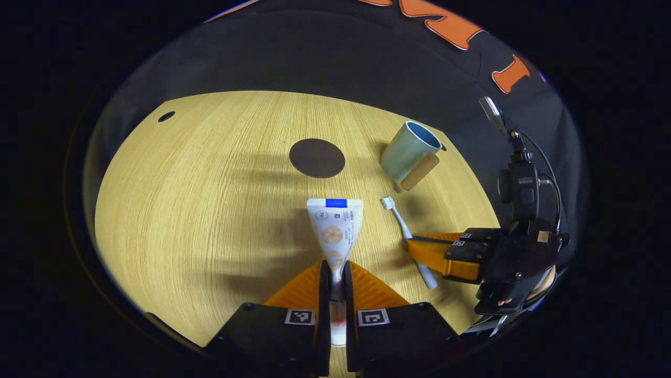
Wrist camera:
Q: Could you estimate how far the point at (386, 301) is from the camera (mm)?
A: 83 mm.
